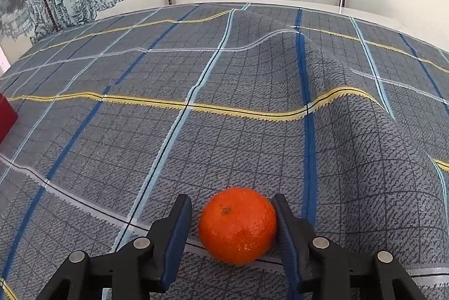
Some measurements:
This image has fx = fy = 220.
Judging by the image, how wide do you think the tangerine is? Answer: About 1.4 inches, judging by the image.
Judging from the image, how far is the tangerine located at x=237, y=225 from the plaid cloth located at x=264, y=84? Answer: That's roughly 5.6 inches.
Tell me: the tangerine or the plaid cloth, which is nearer the camera? Answer: It's the tangerine.
